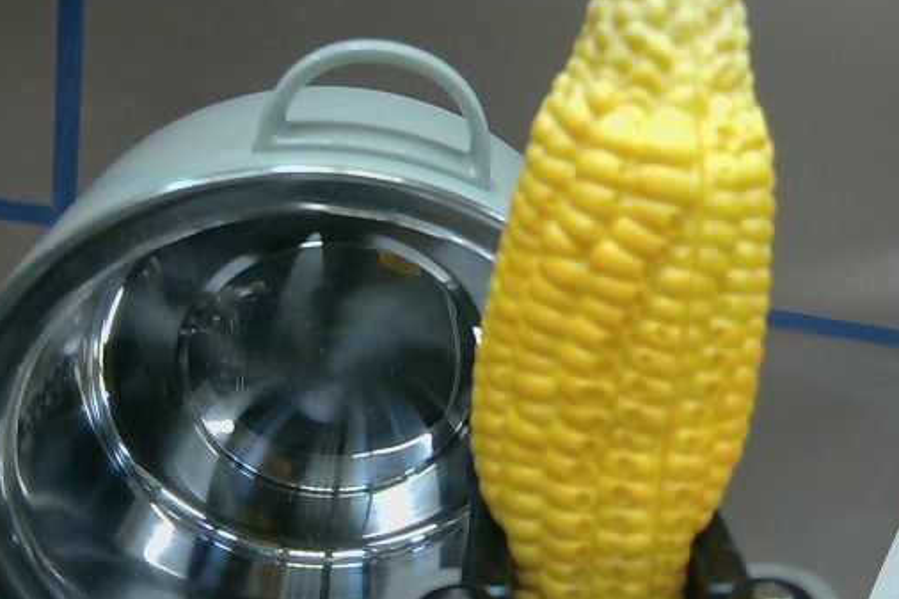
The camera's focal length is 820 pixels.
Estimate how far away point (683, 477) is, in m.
0.12
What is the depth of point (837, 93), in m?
0.40
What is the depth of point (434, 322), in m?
0.37
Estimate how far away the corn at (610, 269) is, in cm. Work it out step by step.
Real span ≈ 4.0 cm
Edge pixels: (500, 248), (766, 299)
Span in the image = sqrt((766 - 500)^2 + (299 - 248)^2) = 271 px
Distance from the camera = focal length * real span / span in the image = 820 * 4.0 / 271 = 12.1 cm
